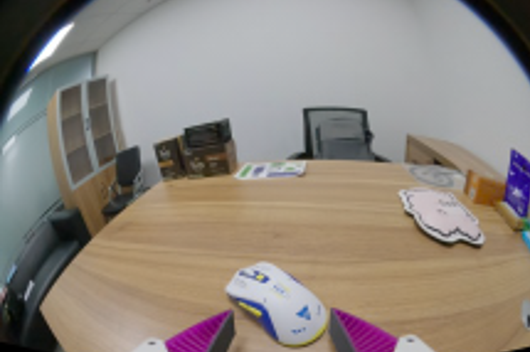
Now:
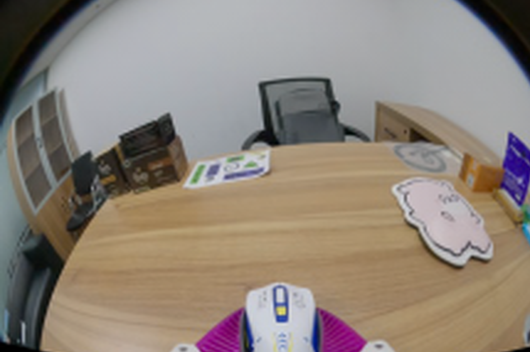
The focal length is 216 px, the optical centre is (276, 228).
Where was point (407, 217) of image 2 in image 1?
[407, 209]
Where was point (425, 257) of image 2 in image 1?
[417, 234]
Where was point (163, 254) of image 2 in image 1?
[212, 215]
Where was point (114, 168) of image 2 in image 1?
[174, 155]
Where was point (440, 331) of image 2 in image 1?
[425, 282]
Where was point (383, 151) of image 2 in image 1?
[399, 169]
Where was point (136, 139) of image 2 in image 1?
[199, 133]
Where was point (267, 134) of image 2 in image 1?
[307, 155]
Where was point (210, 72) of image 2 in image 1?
[260, 93]
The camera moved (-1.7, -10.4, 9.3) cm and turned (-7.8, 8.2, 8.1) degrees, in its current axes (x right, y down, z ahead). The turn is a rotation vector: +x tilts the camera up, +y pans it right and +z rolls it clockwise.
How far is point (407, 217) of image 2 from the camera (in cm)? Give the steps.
Same point in image 1: (407, 209)
Lens distortion: too large to triangulate
Depth by eye ≈ 29.6 cm
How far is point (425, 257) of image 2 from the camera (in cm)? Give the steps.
Same point in image 1: (417, 234)
Lens distortion: too large to triangulate
Depth by eye ≈ 24.6 cm
